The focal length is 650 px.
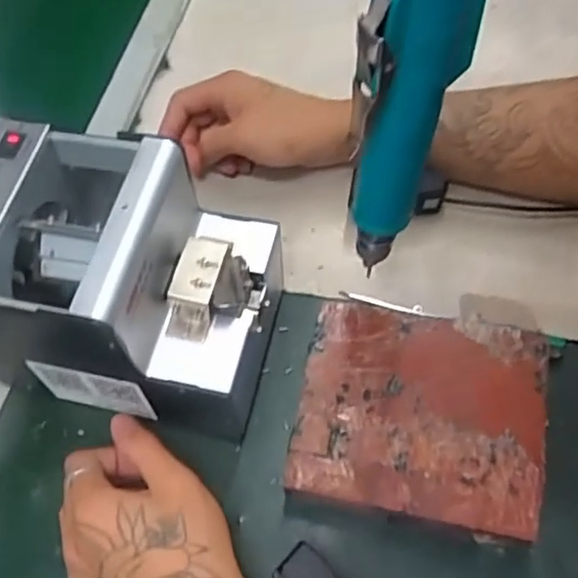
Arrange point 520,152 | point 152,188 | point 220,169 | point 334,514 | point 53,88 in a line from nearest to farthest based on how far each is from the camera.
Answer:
1. point 152,188
2. point 334,514
3. point 520,152
4. point 220,169
5. point 53,88

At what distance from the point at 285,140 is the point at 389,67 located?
0.686ft

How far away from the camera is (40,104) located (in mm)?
1657

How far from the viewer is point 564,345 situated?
0.448m

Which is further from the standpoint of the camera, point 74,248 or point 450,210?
point 450,210

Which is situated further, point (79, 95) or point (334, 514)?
point (79, 95)

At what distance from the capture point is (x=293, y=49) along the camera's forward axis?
26.42 inches

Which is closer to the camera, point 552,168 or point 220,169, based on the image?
point 552,168

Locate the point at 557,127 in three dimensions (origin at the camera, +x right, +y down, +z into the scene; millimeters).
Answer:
(179, -107, 460)

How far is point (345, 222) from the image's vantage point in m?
0.504

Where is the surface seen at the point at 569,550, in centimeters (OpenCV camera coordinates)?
(16.4, 15.4, 38.3)

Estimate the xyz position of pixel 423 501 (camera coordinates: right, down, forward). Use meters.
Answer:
(0.076, 0.120, 0.364)

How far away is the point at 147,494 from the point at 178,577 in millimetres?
49

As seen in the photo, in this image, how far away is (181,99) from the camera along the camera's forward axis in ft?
1.652

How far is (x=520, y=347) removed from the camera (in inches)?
16.22

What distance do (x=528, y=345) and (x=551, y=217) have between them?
0.441ft

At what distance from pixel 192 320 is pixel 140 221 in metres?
0.066

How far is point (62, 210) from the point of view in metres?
0.419

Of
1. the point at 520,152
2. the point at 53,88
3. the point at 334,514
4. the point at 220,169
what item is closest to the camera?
the point at 334,514

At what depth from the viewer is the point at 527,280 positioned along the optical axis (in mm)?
481

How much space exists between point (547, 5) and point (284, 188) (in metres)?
0.283

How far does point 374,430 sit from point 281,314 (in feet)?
0.406

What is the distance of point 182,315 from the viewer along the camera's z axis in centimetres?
37.7
